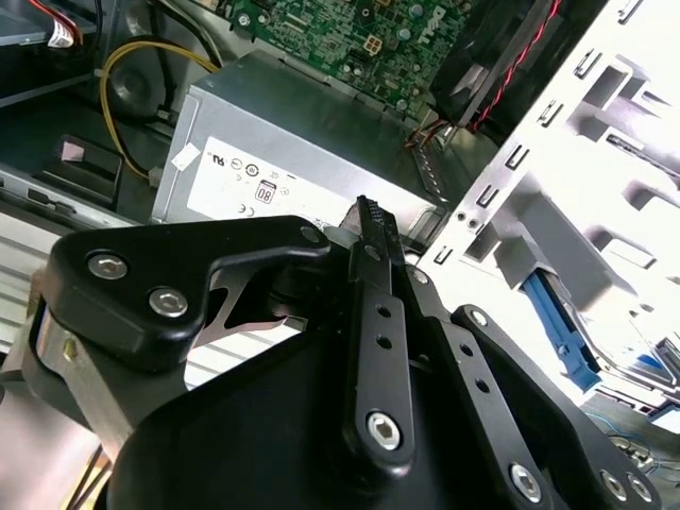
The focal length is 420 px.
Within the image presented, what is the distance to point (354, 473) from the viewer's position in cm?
6.0

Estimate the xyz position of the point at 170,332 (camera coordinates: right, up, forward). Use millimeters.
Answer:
(-27, -13, 68)

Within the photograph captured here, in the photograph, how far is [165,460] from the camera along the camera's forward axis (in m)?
0.053

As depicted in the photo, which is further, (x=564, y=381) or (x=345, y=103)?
(x=564, y=381)

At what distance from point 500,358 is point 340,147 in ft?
0.480

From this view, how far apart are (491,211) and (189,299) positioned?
6.45 inches

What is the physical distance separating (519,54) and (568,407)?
145mm

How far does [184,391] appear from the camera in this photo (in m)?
0.071

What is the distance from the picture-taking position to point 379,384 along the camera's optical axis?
0.233 ft

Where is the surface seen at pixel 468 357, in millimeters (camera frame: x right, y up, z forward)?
(28, -22, 90)

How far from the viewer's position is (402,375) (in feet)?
0.247

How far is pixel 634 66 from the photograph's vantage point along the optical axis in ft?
1.034

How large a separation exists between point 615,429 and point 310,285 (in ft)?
7.276

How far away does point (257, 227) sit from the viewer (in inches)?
4.17

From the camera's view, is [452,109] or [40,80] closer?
[452,109]

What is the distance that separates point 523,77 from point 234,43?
22.5cm

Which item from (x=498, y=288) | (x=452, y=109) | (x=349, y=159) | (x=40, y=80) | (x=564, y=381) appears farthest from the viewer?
(x=564, y=381)

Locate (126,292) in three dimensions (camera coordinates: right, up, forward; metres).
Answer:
(-0.036, -0.007, 0.071)

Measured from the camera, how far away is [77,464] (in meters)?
0.402

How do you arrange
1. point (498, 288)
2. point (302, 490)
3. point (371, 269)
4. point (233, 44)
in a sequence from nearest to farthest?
point (302, 490) < point (371, 269) < point (233, 44) < point (498, 288)

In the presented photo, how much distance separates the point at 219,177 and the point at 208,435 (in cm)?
17.3

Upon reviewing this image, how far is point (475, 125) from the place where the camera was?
0.655 feet

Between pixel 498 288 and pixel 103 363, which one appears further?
pixel 498 288
